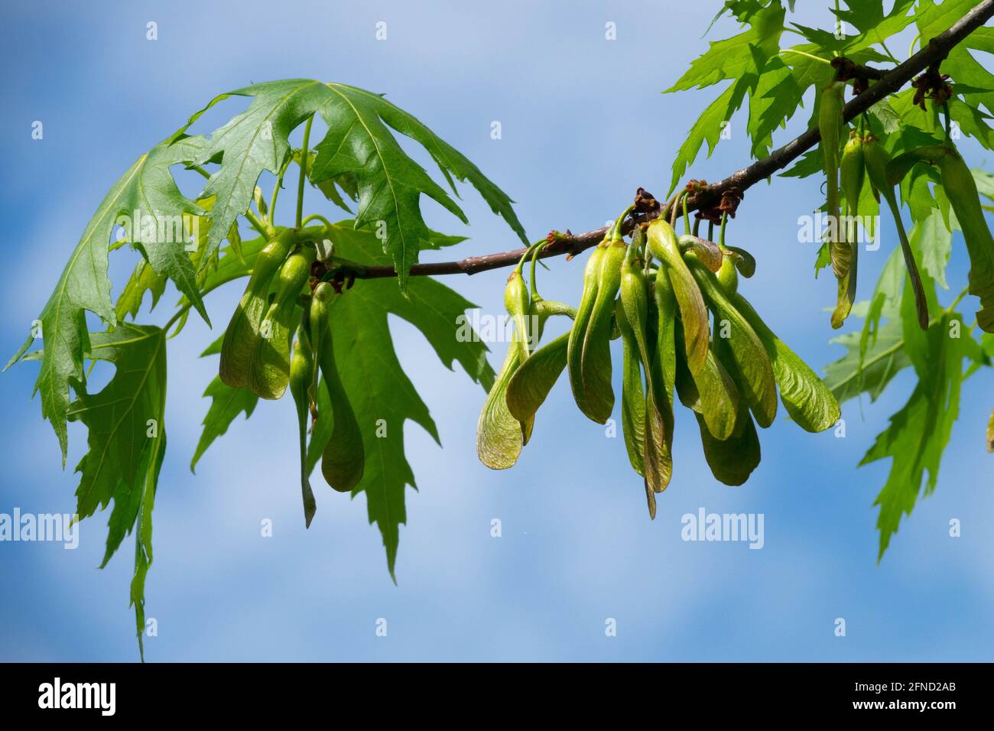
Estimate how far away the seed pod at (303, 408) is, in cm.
53.0
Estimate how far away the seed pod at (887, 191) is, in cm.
51.5
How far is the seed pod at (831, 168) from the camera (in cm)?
51.3
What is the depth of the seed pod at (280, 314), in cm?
53.7
